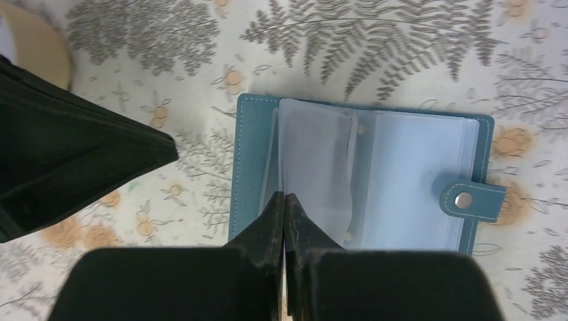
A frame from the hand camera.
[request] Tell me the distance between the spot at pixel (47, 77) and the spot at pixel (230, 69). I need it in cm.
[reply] 12.9 cm
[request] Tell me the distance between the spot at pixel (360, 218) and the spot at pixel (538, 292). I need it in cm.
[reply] 12.2 cm
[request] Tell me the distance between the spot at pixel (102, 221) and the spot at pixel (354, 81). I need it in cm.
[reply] 22.1 cm
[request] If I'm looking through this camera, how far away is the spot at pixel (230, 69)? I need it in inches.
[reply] 7.9 in
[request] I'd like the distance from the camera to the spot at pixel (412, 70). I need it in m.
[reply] 0.181 m
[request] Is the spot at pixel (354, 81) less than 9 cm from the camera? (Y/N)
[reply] N
